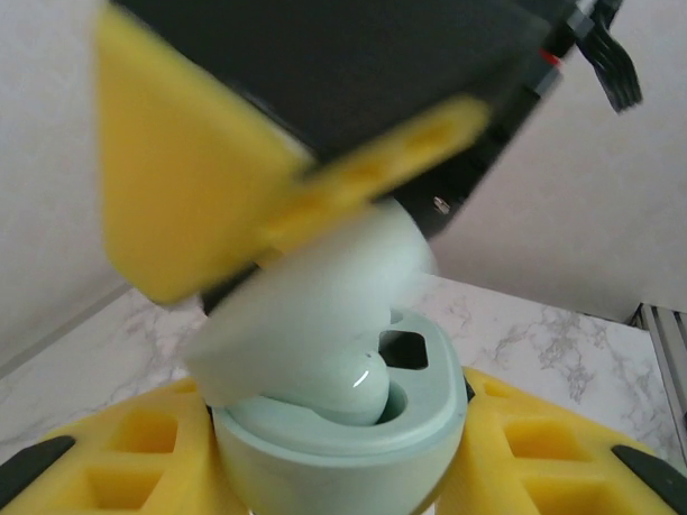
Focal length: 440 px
Measure the spot at (1, 113) to the open charging case at (340, 469), straight line. (in cm) Roughly is fine. Number only.

56

Camera distance of the open charging case at (340, 469)? (in cm) Roughly is fine. Number only.

5

Which is nearer to us in this shot, the spot at (192, 424) or the spot at (1, 113)?

spot at (192, 424)

What's the camera's distance to the spot at (0, 353)? (in cm) Roughly is fine. Number only.

52

